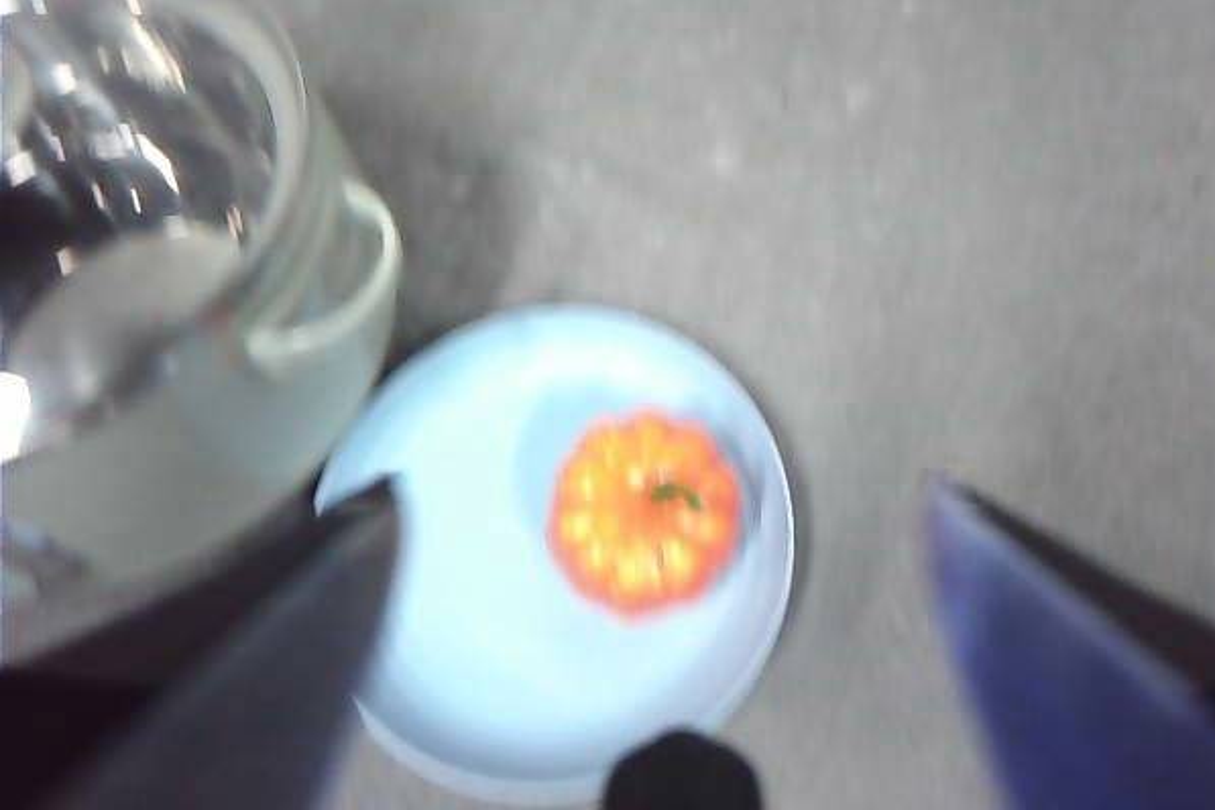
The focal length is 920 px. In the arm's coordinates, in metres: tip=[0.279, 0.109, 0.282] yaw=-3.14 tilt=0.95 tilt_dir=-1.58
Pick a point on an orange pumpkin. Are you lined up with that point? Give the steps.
Orange pumpkin: pixel (648, 495)
Spot straight below the gripper: (643, 762)
Error right in the image ~ -0.001 m
Error up in the image ~ 0.087 m
Image right, in the arm's axes = (cos(yaw), sin(yaw)) = (cos(-3.14), sin(-3.14)) = (-1.000, -0.002)
Image up, in the arm's axes = (-sin(yaw), cos(yaw)) = (0.002, -1.000)
Move = error right * image right + error up * image up = -0.001 * (-1.000, -0.002) + 0.087 * (0.002, -1.000) = (0.001, -0.087) m
New position = tip + move = (0.279, 0.109) + (0.001, -0.087) = (0.280, 0.022) m
Distance to move = sqrt(0.001**2 + (-0.087)**2) = 0.087 m
Lined up (within 0.02 m)? 0.087 >= 0.02, so no
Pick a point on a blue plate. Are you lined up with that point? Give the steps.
Blue plate: pixel (509, 688)
Spot straight below the gripper: (643, 762)
Error right in the image ~ -0.055 m
Error up in the image ~ 0.026 m
Image right, in the arm's axes = (cos(yaw), sin(yaw)) = (cos(-3.14), sin(-3.14)) = (-1.000, -0.002)
Image up, in the arm's axes = (-sin(yaw), cos(yaw)) = (0.002, -1.000)
Move = error right * image right + error up * image up = -0.055 * (-1.000, -0.002) + 0.026 * (0.002, -1.000) = (0.055, -0.026) m
New position = tip + move = (0.279, 0.109) + (0.055, -0.026) = (0.334, 0.083) m
Distance to move = sqrt(0.055**2 + (-0.026)**2) = 0.061 m
Lined up (within 0.02 m)? 0.061 >= 0.02, so no
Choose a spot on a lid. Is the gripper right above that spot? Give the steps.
Lid: pixel (151, 163)
Spot straight below the gripper: (643, 762)
Error right in the image ~ -0.240 m
Error up in the image ~ 0.245 m
Image right, in the arm's axes = (cos(yaw), sin(yaw)) = (cos(-3.14), sin(-3.14)) = (-1.000, -0.002)
Image up, in the arm's axes = (-sin(yaw), cos(yaw)) = (0.002, -1.000)
Move = error right * image right + error up * image up = -0.240 * (-1.000, -0.002) + 0.245 * (0.002, -1.000) = (0.240, -0.245) m
New position = tip + move = (0.279, 0.109) + (0.240, -0.245) = (0.519, -0.136) m
Distance to move = sqrt(0.240**2 + (-0.245)**2) = 0.343 m
Lined up (within 0.02 m)? 0.343 >= 0.02, so no
